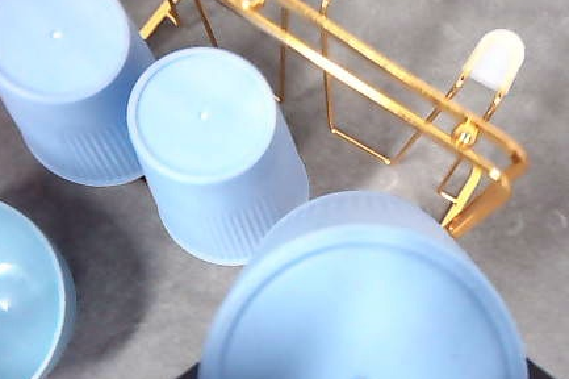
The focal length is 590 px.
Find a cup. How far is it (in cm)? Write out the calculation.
Pixel: (63, 54)
Opposite edges: (9, 111), (140, 38)
Span in the image = √((140 − 9)² + (111 − 38)²) = 150 px
Physical span ≈ 6.2 cm
Depth = focal length × physical span ÷ span in the image = 590 × 6.2 ÷ 150 = 24.4 cm
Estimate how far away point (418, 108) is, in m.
0.38
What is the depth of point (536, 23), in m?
0.39
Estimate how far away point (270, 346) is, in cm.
9.8
